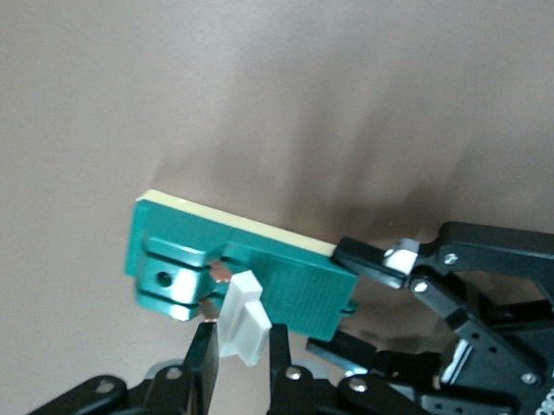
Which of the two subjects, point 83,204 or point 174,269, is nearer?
point 174,269

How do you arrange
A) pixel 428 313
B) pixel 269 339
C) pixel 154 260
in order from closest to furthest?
pixel 269 339
pixel 154 260
pixel 428 313

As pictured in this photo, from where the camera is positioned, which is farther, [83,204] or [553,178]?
[83,204]

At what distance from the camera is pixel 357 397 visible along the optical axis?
10.4 cm

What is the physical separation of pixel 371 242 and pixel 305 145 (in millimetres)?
64

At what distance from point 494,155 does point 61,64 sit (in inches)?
8.70

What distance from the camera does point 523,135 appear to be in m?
0.184

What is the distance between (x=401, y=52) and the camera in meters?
0.176

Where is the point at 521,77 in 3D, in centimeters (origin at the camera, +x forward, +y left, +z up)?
(17.6, -11.2, 5.9)

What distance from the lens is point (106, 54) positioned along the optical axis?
185 millimetres

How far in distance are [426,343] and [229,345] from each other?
0.431 ft

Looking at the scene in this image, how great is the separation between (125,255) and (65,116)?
3.30 inches

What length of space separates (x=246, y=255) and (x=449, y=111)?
0.389 ft

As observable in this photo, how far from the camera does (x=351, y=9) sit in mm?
171

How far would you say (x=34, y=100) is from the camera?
7.67 inches

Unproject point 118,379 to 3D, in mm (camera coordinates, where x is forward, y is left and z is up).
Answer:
(113, 48, -52)

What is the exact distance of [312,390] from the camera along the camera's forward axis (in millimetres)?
110

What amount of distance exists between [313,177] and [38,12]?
15.8 centimetres

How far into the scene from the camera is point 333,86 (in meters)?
0.183

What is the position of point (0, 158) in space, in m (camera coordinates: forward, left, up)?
(0.207, 0.156, 0.028)

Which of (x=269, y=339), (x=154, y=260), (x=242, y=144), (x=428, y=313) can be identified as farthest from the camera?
(x=428, y=313)

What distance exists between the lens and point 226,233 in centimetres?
18.4
